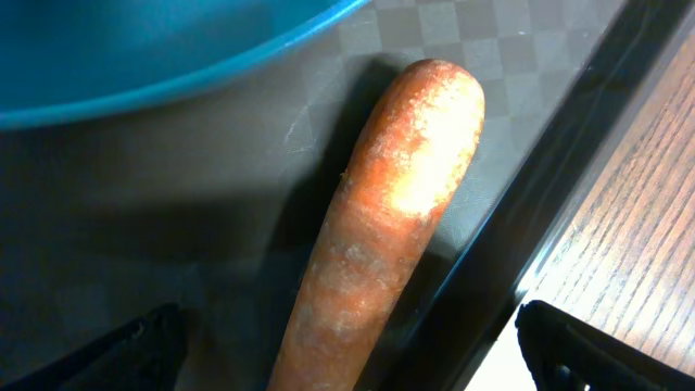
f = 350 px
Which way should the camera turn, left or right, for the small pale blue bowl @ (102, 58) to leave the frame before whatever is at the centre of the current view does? right
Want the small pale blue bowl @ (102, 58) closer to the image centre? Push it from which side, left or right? left
